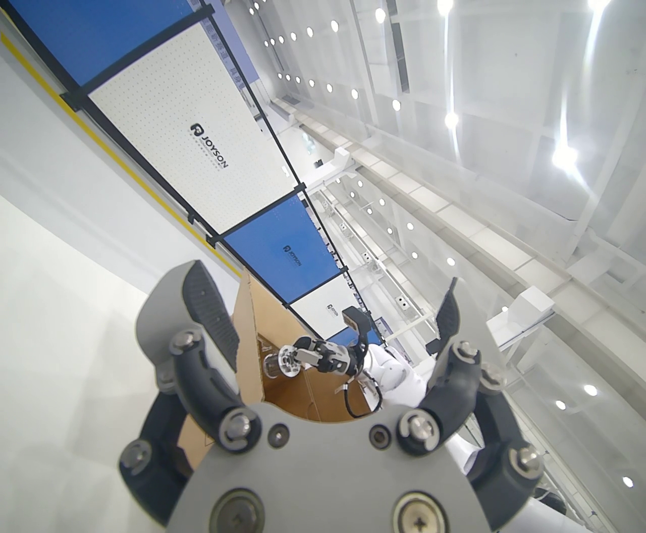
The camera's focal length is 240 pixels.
So how much further back is the surface at x=551, y=65 than the surface at x=185, y=154, then, in m? Answer: 2.87 m
Quick one: the surface at x=329, y=16 nearer the lens than the surface at x=121, y=25? Answer: No
The surface at x=474, y=39 or the surface at x=284, y=190, farther from camera? Answer: The surface at x=474, y=39
